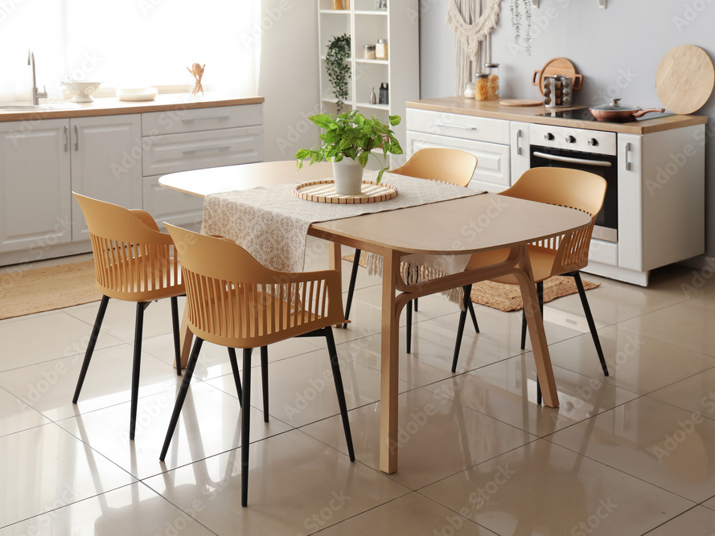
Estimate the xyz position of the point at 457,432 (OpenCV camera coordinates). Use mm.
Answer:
(348, 576, 2909)

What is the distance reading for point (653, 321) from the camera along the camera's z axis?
13.0 feet

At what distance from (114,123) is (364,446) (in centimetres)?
322

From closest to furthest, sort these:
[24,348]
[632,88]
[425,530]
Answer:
[425,530] → [24,348] → [632,88]

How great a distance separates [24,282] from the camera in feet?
15.6

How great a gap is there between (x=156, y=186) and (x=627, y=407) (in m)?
3.50

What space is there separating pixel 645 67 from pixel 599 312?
5.04 ft

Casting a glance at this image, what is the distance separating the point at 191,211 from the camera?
572 cm

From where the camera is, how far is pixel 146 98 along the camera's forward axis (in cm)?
563

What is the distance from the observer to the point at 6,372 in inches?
137

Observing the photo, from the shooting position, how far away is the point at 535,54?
533 centimetres

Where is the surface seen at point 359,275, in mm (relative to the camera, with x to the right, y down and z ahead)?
(10, 42, 4871)

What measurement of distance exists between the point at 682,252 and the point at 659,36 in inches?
47.4

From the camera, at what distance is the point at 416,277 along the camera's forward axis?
3.49 metres

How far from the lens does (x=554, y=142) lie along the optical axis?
4.60m

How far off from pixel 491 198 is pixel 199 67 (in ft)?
11.4

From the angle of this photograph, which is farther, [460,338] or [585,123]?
[585,123]

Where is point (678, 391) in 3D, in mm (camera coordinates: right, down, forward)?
(1234, 476, 3192)

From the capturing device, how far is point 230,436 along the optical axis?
2.92 meters

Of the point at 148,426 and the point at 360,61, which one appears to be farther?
the point at 360,61

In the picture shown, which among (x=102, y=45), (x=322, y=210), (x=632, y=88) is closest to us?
(x=322, y=210)

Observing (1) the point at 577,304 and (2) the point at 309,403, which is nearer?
(2) the point at 309,403

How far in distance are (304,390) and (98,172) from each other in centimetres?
262
